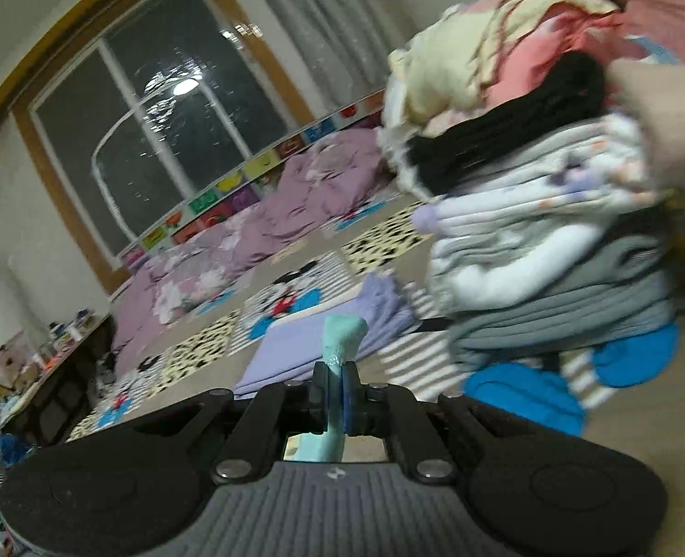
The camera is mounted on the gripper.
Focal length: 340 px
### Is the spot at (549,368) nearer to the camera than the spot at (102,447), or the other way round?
The spot at (102,447).

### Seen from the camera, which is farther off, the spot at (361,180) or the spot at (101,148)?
The spot at (101,148).

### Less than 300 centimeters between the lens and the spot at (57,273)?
Yes.

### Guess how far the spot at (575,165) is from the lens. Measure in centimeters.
~20.2 centimeters.

